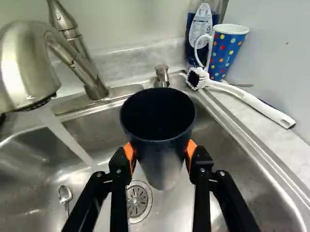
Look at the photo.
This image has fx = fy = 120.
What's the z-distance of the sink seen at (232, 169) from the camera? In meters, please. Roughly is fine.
0.28

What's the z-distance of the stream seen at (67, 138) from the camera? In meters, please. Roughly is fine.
0.13

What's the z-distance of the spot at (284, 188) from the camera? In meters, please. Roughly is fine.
0.19

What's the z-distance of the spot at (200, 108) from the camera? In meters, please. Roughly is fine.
0.34

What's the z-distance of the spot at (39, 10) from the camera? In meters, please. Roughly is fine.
0.24

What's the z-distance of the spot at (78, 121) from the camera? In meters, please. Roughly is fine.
0.31

